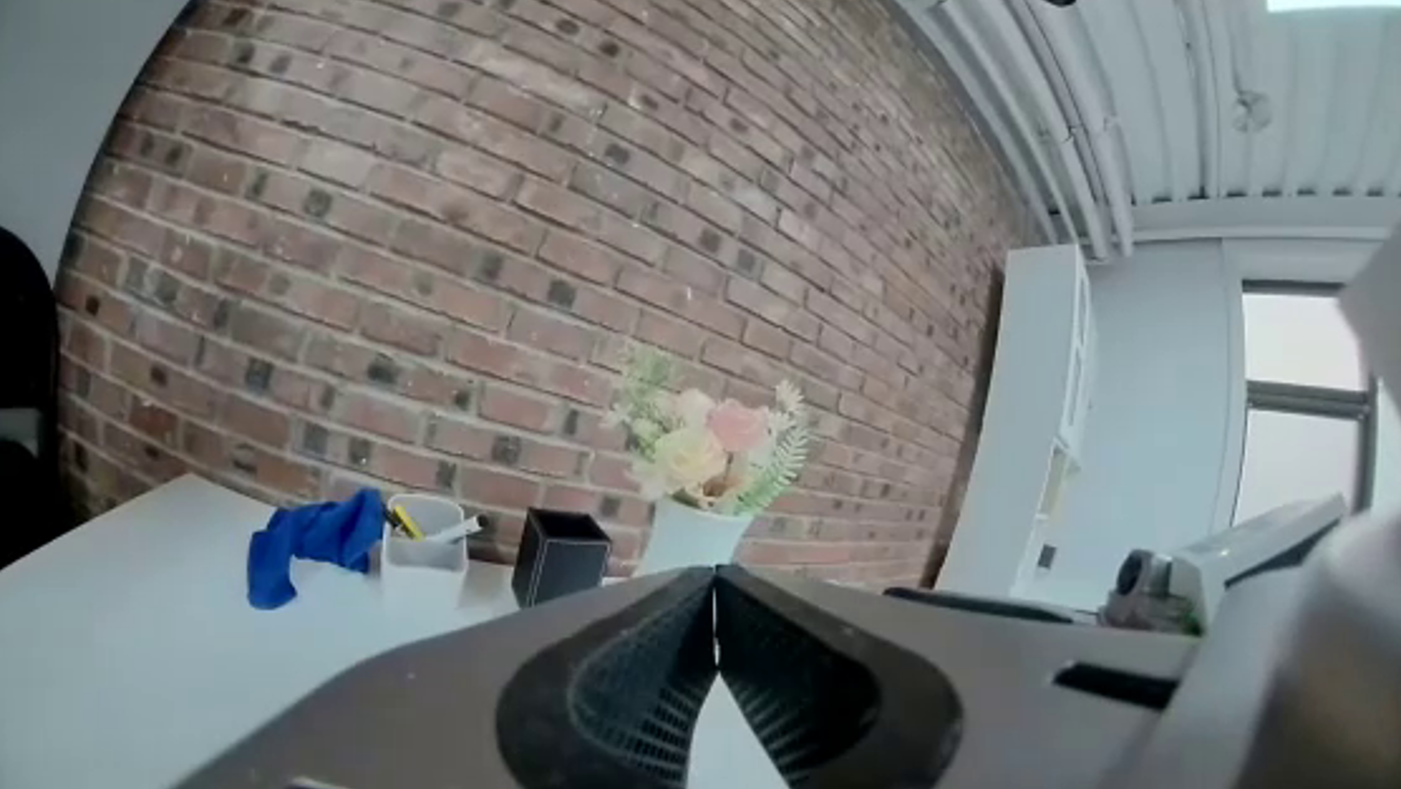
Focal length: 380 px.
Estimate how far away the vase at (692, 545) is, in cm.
29.2
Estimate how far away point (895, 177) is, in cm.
88.0
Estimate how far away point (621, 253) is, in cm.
55.8
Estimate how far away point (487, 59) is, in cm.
42.8
